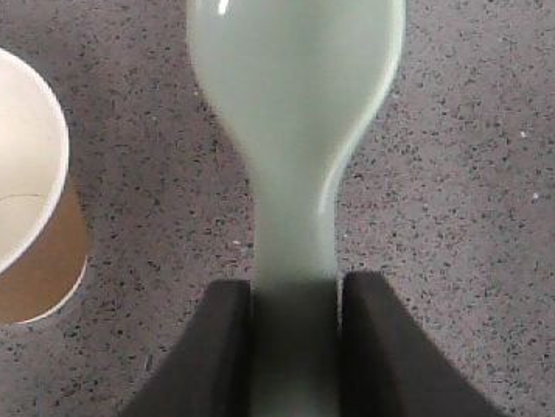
Q1. what depth is the spot at pixel (x=390, y=137) at
A: 386 millimetres B: 187 millimetres
A1. A: 386 millimetres

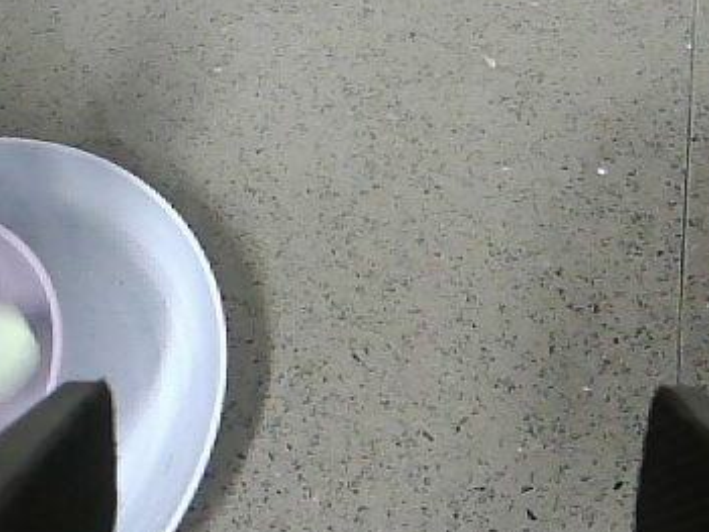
Q2. what depth is the spot at pixel (x=51, y=263) at
A: 233 millimetres B: 130 millimetres C: 73 millimetres D: 416 millimetres
A2. D: 416 millimetres

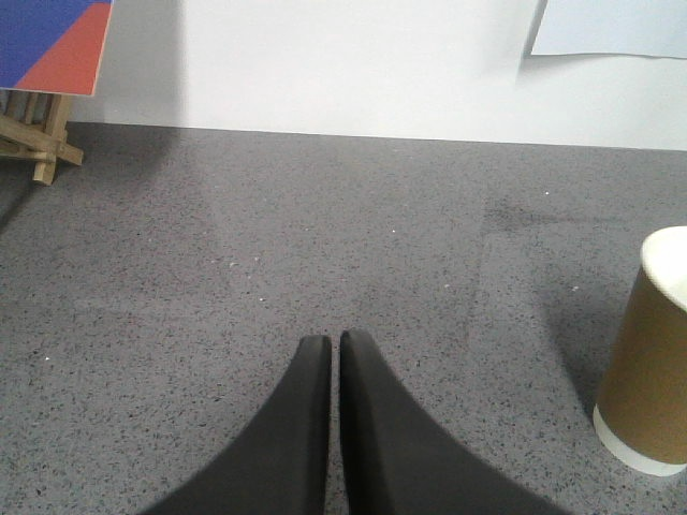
Q3. what depth is the spot at pixel (x=258, y=182) at
A: 1113 millimetres B: 290 millimetres C: 568 millimetres D: 2181 millimetres
A3. C: 568 millimetres

